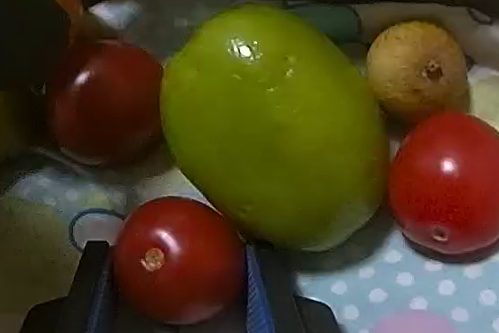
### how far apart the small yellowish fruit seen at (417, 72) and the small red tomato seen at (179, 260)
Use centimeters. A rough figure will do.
6 centimeters

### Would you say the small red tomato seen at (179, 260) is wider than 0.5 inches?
Yep.

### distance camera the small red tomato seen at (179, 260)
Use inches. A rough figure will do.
It's 4 inches away.

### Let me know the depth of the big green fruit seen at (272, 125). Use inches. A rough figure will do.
The big green fruit seen at (272, 125) sits about 4 inches away.

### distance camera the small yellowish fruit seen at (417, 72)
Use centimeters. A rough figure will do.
Roughly 11 centimeters.

